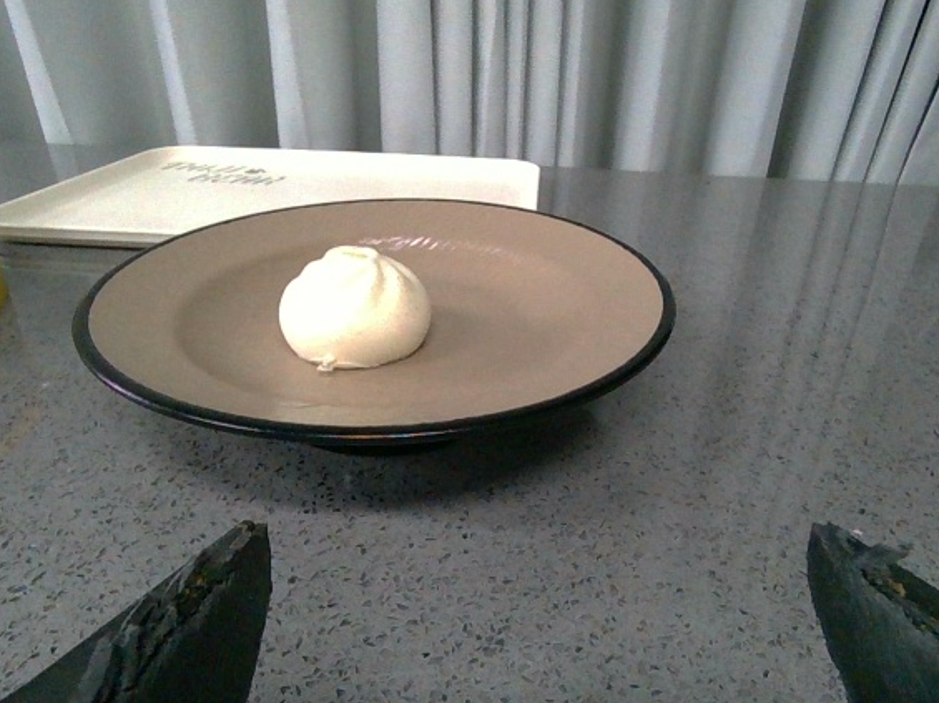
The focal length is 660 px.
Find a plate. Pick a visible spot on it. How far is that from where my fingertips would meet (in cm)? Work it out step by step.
Where the fingertips would meet: pixel (523, 542), depth ~ 10.0 cm
Plate: pixel (554, 311), depth ~ 28.0 cm
Forward = object depth - fingertip depth = 28.0 - 10.0 = 18.0 cm
Right of the fingertips ~ 2.7 cm
Down from the fingertips ~ -5.7 cm
Straight-line distance = sqrt(forward**2 + right**2 + down**2) = sqrt(18.0**2 + 2.7**2 + (-5.7)**2) = 19.1 cm
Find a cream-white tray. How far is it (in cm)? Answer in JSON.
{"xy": [162, 193], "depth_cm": 56.9}
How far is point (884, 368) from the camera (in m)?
0.307
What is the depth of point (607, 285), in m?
0.273
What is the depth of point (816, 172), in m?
0.653
